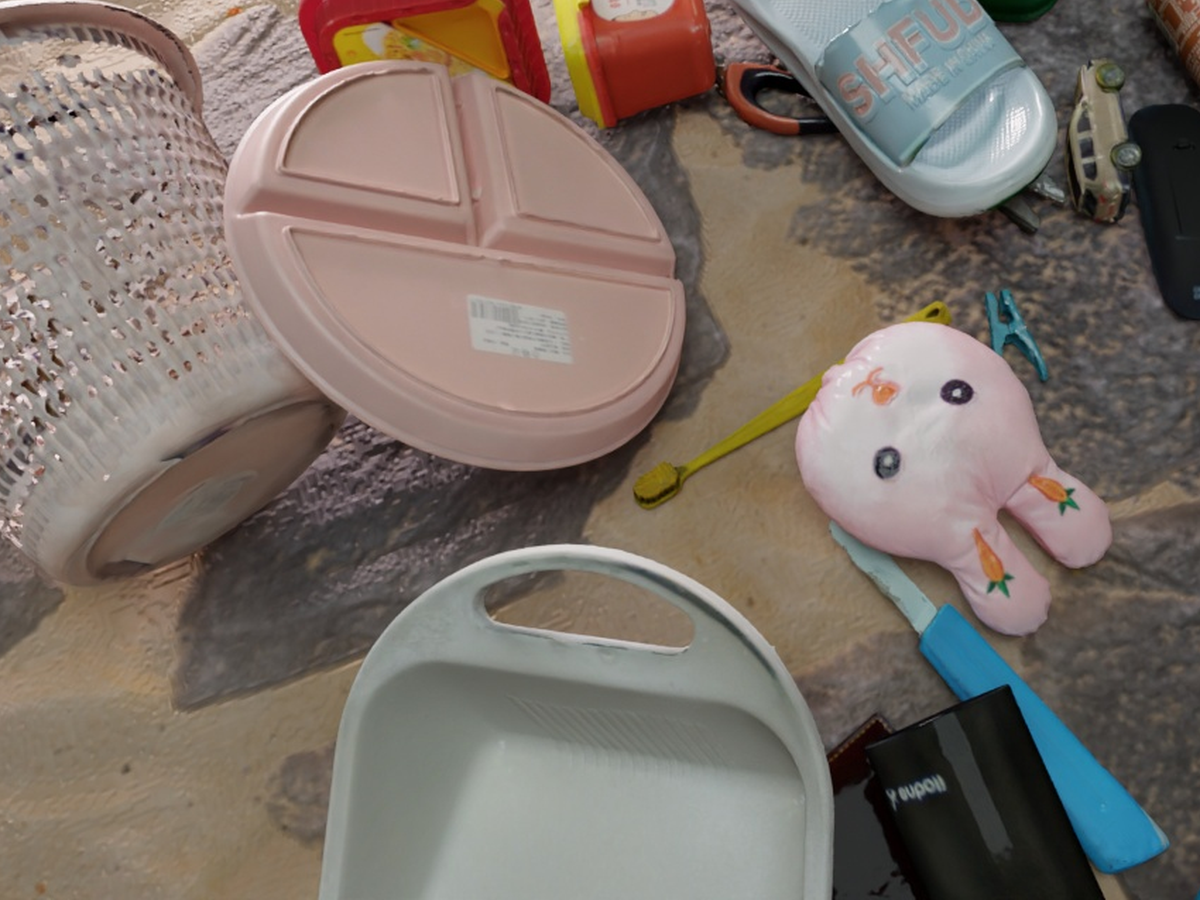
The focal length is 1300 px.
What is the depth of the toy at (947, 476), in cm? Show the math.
Edge pixels: (822, 376), (1098, 561)
Actual size across the view ≈ 16.1 cm
Size in pixels = √((1098 - 822)² + (561 - 376)²) = 332 px
Distance from the camera = focal length × actual size / size in pixels = 1300 × 16.1 / 332 = 63.0 cm
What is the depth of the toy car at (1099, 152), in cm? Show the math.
Edge pixels: (1092, 60), (1110, 224)
Actual size across the view ≈ 9.0 cm
Size in pixels = √((1110 - 1092)² + (224 - 60)²) = 165 px
Distance from the camera = focal length × actual size / size in pixels = 1300 × 9.0 / 165 = 70.9 cm
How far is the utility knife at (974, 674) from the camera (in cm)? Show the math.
Edge pixels: (833, 523), (1138, 865)
Actual size across the view ≈ 21.4 cm
Size in pixels = √((1138 - 833)² + (865 - 523)²) = 458 px
Distance from the camera = focal length × actual size / size in pixels = 1300 × 21.4 / 458 = 60.7 cm
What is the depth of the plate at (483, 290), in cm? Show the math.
Edge pixels: (234, 264), (675, 264)
Actual size across the view ≈ 21.0 cm
Size in pixels = 675 - 234 = 441 px
Distance from the camera = focal length × actual size / size in pixels = 1300 × 21.0 / 441 = 61.9 cm
